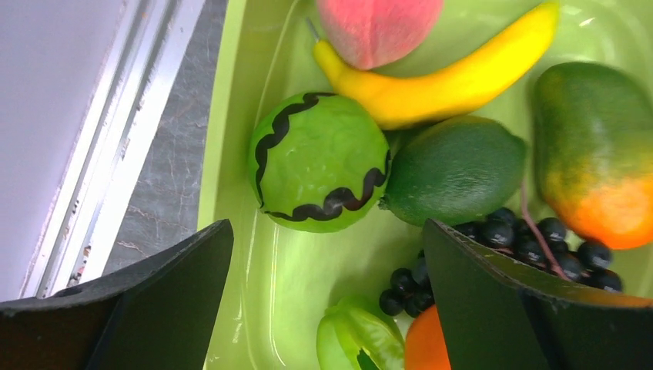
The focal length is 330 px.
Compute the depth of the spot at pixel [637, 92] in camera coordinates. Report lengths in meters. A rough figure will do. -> approximately 0.19 metres
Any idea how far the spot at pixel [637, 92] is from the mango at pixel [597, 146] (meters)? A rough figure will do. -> approximately 0.04 metres
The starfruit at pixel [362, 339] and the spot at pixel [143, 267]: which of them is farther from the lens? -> the starfruit at pixel [362, 339]
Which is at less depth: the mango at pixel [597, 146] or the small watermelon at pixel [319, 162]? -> the small watermelon
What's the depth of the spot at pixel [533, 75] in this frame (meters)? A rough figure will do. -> approximately 0.22 metres
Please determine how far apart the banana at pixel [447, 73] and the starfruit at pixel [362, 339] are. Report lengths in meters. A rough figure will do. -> approximately 0.17 metres
